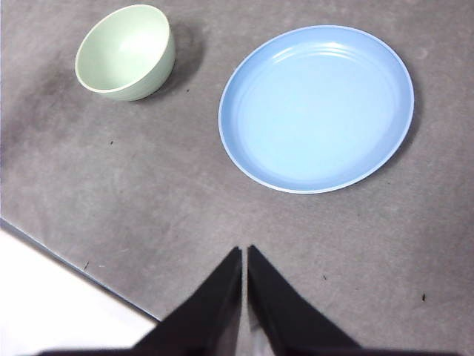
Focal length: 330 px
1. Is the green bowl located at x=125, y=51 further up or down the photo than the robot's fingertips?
up
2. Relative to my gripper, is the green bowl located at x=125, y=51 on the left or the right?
left
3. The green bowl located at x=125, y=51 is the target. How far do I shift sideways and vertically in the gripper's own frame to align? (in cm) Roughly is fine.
17 cm left, 7 cm up
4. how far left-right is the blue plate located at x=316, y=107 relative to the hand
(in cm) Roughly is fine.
8 cm right
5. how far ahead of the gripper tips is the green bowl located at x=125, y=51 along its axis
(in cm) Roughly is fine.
approx. 40 cm
